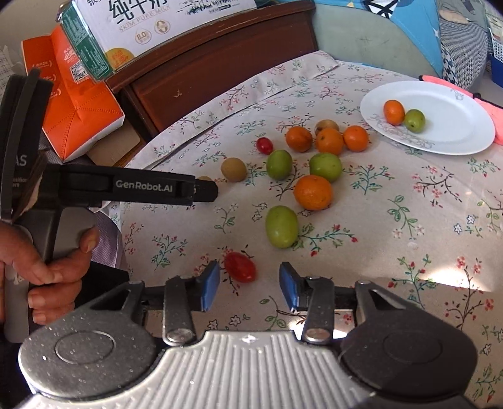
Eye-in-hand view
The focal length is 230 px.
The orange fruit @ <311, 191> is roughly 3.5cm across.
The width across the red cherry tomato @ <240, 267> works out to 2.1cm.
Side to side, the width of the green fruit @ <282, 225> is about 2.7cm.
